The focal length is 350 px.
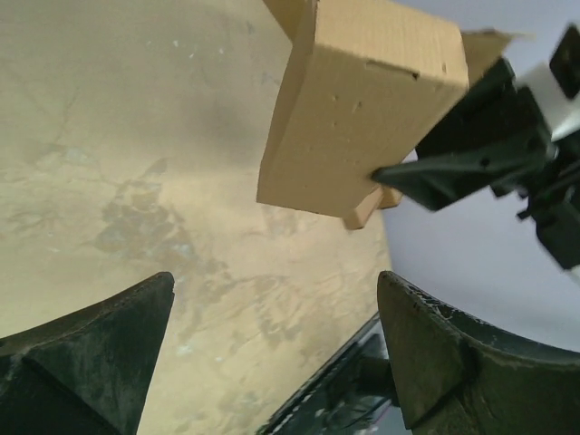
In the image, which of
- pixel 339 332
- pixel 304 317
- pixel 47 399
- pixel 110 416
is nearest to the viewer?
pixel 47 399

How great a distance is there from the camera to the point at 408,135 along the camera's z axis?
0.235 metres

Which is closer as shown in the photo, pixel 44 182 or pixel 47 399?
pixel 47 399

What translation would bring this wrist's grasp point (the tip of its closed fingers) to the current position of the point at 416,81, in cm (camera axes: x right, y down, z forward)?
(7.5, -10.1, 4.3)

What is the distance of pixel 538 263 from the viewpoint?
69.5cm

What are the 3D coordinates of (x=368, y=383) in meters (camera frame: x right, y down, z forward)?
(0.122, 0.271, 0.582)

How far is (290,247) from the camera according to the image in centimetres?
52.6

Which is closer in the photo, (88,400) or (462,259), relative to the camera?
(88,400)

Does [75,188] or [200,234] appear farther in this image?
[200,234]

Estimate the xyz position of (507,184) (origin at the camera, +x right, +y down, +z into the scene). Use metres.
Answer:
(0.196, -0.033, 0.321)

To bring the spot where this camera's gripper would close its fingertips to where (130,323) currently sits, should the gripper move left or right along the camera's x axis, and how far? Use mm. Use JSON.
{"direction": "left", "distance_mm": 42}

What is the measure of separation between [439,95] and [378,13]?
0.188 ft

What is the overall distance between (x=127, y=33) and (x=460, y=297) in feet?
2.587

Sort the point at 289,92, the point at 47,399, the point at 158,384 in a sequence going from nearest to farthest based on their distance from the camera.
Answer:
1. the point at 47,399
2. the point at 289,92
3. the point at 158,384

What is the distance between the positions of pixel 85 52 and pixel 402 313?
355 mm

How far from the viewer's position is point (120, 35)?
34.6cm

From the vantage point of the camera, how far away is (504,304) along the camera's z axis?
0.744 m

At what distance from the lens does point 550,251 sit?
1.103 ft

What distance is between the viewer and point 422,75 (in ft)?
0.617

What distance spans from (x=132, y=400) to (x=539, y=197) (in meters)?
0.370

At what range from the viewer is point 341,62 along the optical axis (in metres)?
0.185

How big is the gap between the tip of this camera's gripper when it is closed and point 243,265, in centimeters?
30.3

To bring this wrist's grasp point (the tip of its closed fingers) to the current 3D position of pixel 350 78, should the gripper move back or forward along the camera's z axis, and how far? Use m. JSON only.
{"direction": "forward", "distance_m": 0.045}

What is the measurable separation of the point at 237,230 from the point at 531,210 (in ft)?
1.044

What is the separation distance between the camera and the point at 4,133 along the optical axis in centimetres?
26.3

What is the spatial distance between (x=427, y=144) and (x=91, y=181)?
12.01 inches

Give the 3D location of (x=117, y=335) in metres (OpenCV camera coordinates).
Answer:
(-0.050, 0.033, 0.099)
